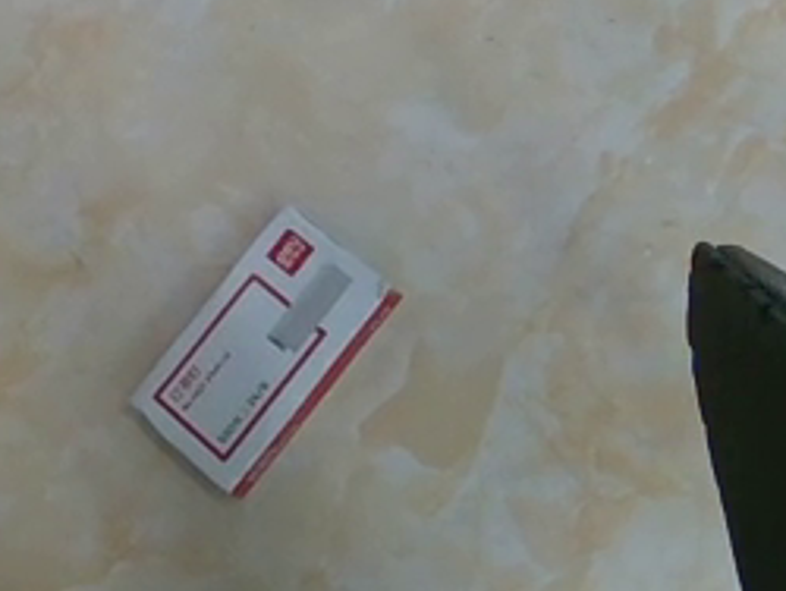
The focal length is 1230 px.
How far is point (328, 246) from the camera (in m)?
0.325
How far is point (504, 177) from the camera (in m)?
0.333
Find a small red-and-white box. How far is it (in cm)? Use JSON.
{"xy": [300, 300], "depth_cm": 32.4}
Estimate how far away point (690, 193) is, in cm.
32.2
